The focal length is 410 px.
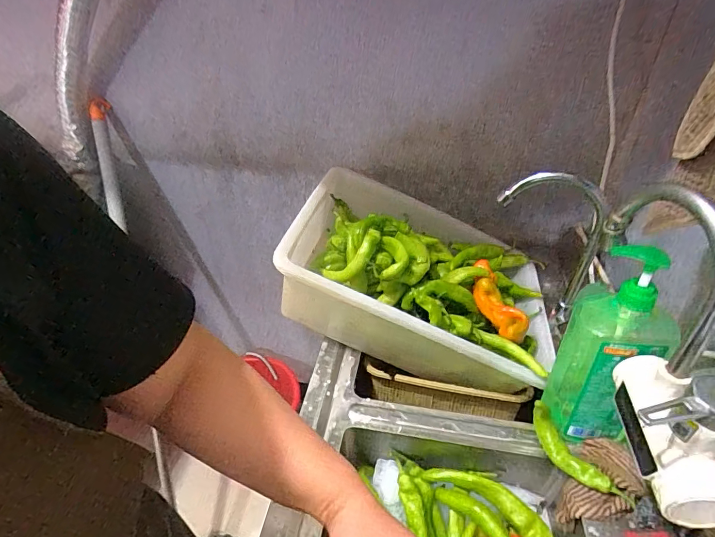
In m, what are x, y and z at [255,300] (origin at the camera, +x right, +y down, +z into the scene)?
(-0.317, 0.099, 1.267)

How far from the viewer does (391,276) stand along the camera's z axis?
0.655m

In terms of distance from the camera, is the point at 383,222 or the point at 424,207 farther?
the point at 424,207

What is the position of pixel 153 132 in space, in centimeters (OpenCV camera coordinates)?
(-52.5, -35.0, 105.1)

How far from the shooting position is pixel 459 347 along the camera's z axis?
60.7 cm

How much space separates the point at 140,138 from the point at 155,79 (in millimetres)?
153

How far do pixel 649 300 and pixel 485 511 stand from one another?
33.6cm

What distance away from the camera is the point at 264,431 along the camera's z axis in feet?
1.142

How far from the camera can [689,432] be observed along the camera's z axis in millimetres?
340

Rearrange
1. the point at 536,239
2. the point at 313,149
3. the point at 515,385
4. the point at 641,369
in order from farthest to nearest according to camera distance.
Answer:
the point at 313,149 → the point at 536,239 → the point at 515,385 → the point at 641,369

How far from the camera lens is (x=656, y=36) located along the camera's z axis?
1.740ft

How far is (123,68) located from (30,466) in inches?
42.46

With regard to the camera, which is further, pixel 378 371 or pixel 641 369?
pixel 378 371

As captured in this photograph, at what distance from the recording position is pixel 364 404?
24.48 inches

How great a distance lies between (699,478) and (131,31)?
4.103 ft

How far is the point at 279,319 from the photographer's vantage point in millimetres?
1308

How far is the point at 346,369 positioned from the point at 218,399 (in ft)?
1.145

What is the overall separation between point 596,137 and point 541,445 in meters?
0.590

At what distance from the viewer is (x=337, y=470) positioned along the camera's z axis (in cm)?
35.1

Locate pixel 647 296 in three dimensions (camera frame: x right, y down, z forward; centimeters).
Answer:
(31.7, 3.0, 44.6)

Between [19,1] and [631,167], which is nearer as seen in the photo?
[631,167]

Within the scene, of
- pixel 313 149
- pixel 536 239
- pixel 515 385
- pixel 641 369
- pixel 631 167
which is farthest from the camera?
pixel 313 149

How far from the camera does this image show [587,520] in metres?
0.495
